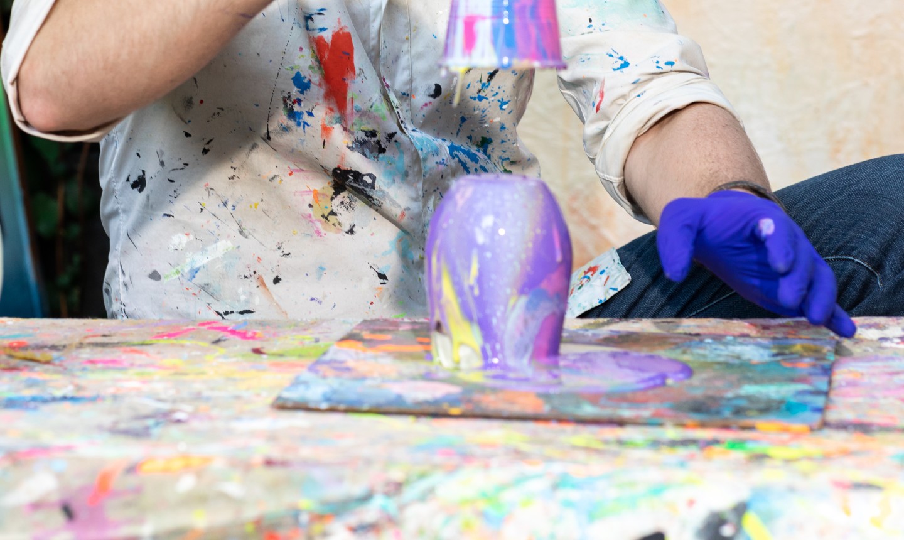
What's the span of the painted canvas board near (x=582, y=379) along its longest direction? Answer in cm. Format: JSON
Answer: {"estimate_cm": 35.2}
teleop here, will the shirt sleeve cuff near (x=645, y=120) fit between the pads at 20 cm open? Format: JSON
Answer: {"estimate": true}
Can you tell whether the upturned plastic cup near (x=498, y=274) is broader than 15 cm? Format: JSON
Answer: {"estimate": false}
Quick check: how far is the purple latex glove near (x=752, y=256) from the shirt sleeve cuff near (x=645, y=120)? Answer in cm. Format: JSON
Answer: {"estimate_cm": 28.6}
